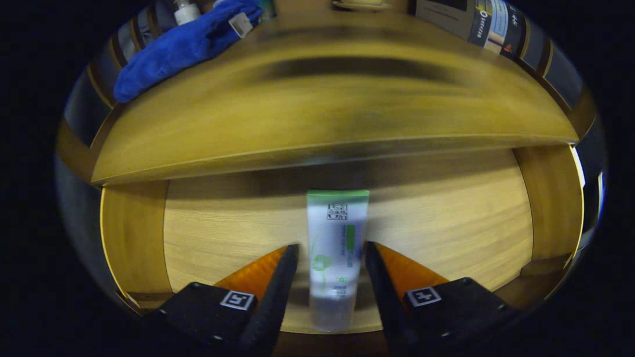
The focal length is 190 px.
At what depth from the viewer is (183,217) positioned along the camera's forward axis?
0.583 feet

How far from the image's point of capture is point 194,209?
17.8 cm

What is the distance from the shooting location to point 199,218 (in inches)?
6.87

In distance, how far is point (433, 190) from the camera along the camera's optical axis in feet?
0.503

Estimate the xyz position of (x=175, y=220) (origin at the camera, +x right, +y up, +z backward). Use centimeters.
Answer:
(-17.3, -5.9, -17.8)

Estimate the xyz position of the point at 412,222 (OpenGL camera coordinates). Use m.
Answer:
(0.083, -0.046, -0.149)

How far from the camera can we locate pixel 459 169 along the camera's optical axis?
154 millimetres

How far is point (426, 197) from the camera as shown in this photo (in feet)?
0.501

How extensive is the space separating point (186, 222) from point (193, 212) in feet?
0.059

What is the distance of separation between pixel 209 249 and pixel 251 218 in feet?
0.221

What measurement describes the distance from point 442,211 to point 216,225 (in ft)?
0.726

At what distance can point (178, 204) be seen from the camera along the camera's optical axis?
0.601ft

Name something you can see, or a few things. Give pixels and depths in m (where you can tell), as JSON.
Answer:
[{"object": "pulled-open drawer", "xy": [452, 230], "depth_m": 0.141}, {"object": "small white bottle", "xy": [186, 9]}, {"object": "wooden countertop", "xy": [331, 103]}, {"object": "saucer", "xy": [361, 7]}, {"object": "blue towel", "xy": [186, 45]}]

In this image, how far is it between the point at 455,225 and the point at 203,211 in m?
0.258

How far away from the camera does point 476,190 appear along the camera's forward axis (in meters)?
0.146
